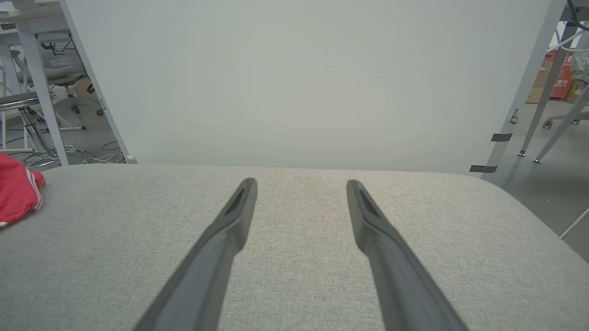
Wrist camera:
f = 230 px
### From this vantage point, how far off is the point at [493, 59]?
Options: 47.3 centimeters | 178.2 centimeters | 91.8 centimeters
47.3 centimeters

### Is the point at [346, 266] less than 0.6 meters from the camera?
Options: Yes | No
Yes

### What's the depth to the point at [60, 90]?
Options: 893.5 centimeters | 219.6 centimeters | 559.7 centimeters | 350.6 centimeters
219.6 centimeters

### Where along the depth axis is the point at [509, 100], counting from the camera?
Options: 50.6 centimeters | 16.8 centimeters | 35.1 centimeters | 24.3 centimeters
50.6 centimeters

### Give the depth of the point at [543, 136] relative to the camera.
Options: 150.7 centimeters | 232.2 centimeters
150.7 centimeters

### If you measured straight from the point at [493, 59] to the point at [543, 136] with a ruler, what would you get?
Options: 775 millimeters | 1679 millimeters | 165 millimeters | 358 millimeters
1679 millimeters

